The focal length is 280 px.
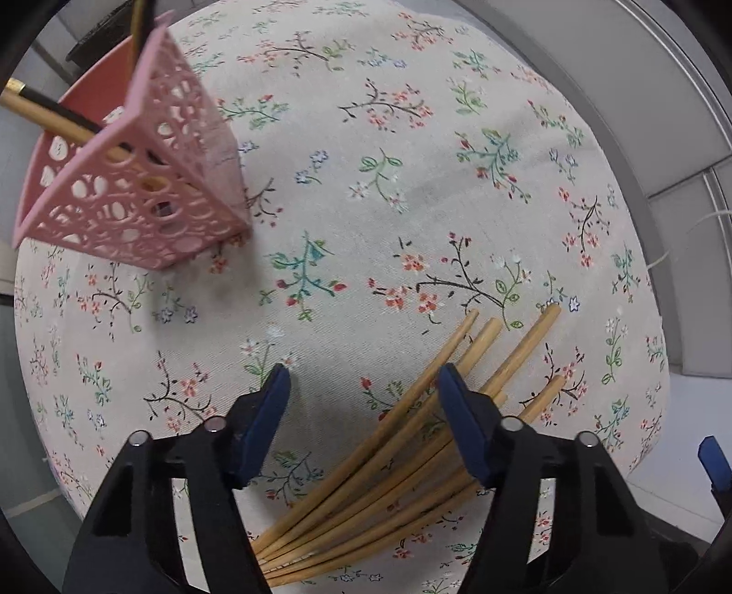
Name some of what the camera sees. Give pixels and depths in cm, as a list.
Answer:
- pink perforated holder [151, 182]: 6.4 cm
- floral tablecloth [411, 160]: 14.0 cm

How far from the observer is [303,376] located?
12.9cm

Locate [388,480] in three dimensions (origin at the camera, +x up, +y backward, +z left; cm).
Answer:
(-9.3, -12.3, -1.1)

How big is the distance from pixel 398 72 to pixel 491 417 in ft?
0.684

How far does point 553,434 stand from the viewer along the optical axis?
0.425 feet

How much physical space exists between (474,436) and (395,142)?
5.82 inches

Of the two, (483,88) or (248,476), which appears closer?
(248,476)

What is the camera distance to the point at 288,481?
0.124 meters

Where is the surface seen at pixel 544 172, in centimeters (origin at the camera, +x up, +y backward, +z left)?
(8.3, -14.2, -11.6)

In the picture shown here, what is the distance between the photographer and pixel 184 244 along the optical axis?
12.0cm

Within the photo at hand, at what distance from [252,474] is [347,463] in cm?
6.8

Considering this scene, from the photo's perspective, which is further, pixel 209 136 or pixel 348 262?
pixel 348 262

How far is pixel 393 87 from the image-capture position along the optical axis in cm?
14.6

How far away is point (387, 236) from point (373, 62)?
13.8cm

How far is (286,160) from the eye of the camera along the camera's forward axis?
0.459ft

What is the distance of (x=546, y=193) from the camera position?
0.141 meters

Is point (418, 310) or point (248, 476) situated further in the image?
point (418, 310)

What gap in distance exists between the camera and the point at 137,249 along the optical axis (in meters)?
0.098
